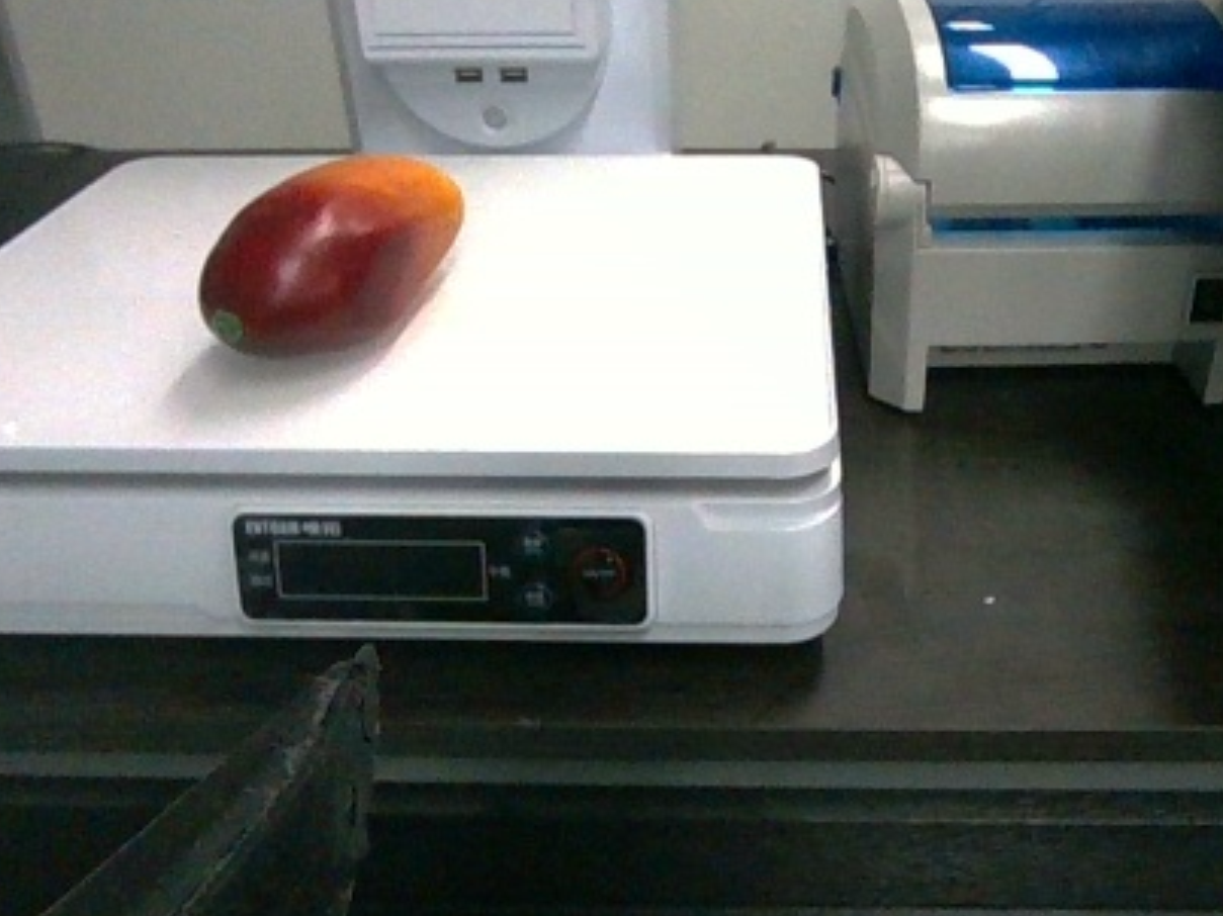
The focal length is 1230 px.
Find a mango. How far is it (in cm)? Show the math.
Location: (326, 262)
Endpoints: (315, 169), (350, 347)
Size in pixels = sqrt((350 - 315)^2 + (347 - 169)^2) = 181 px
True size ≈ 6.3 cm
Depth = focal length * true size / size in pixels = 1230 * 6.3 / 181 = 42.8 cm
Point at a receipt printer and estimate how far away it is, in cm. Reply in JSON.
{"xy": [1054, 141], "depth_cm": 50.1}
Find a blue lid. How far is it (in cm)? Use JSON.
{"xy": [1021, 50], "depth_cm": 50.7}
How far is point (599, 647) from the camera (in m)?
0.417
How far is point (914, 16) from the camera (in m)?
0.529
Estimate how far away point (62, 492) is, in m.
0.381
